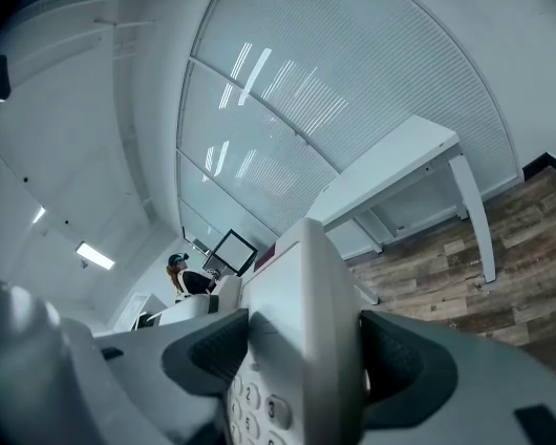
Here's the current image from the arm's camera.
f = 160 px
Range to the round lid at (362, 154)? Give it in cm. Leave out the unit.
no round lid in view
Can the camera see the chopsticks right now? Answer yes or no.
no
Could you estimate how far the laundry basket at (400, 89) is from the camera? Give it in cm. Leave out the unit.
laundry basket not visible
